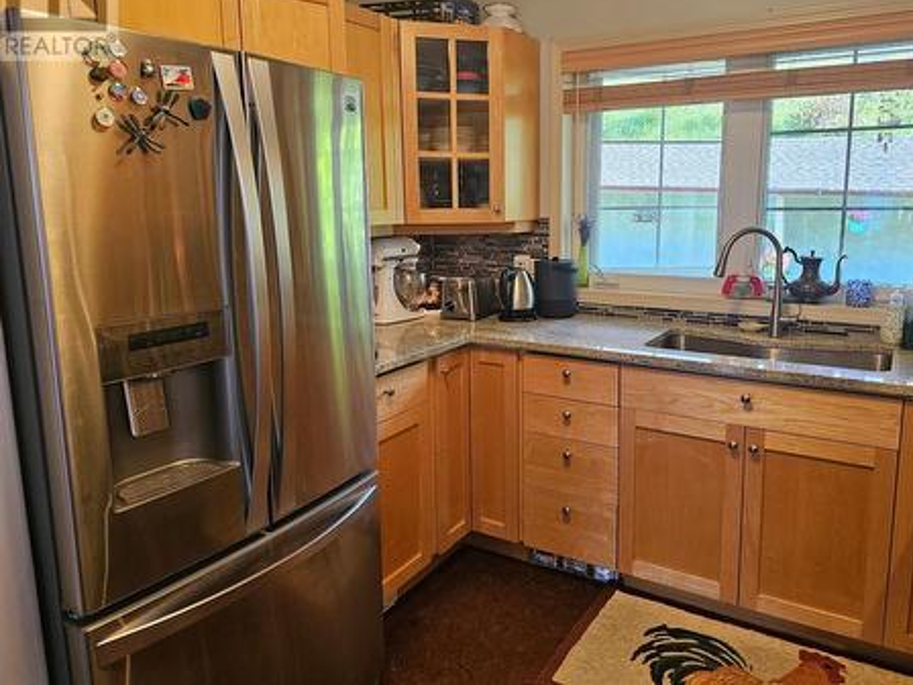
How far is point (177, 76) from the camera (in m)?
1.21
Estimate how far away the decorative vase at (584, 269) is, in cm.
291.8
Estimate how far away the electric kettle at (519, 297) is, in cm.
264.8
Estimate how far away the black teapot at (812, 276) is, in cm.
246.1
